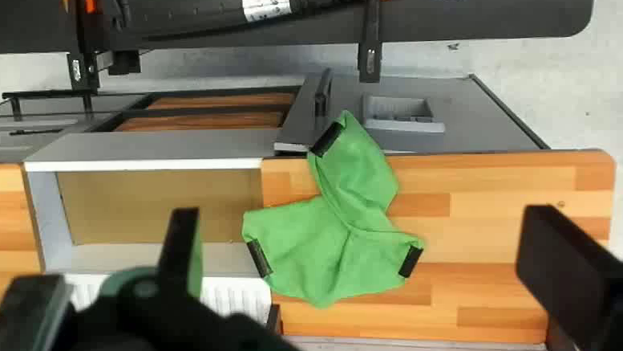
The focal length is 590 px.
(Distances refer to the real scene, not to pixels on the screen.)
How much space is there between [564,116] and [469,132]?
531 millimetres

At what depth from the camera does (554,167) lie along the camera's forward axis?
67.5cm

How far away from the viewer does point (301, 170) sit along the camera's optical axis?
2.320 ft

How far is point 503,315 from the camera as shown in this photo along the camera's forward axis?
0.74 metres

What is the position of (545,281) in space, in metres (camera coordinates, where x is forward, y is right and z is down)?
(0.153, 0.058, 0.026)

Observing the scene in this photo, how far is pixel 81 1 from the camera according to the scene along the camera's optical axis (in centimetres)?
54.1

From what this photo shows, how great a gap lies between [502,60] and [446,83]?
149 millimetres

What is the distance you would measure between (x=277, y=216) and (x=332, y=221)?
2.71 inches

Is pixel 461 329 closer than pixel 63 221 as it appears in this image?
Yes

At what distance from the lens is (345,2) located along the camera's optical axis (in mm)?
531

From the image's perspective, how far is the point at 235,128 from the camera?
0.92m

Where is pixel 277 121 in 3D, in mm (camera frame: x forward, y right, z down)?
(956, -57, -88)

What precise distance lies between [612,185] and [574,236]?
1.954 feet

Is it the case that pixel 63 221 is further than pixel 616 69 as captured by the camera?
No

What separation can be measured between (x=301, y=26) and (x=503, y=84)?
0.78 meters

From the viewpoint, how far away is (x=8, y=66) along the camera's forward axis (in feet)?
4.30

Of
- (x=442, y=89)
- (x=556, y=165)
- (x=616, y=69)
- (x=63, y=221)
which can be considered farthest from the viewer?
(x=616, y=69)

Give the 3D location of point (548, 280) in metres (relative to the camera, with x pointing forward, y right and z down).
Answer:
(0.151, 0.058, 0.026)

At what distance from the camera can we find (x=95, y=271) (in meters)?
0.81

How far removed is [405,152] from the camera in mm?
706

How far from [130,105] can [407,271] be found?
0.67 meters

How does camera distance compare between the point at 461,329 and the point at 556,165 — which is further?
the point at 461,329

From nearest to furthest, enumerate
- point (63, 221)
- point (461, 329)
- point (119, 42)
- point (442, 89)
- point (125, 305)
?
point (125, 305) < point (119, 42) < point (461, 329) < point (63, 221) < point (442, 89)
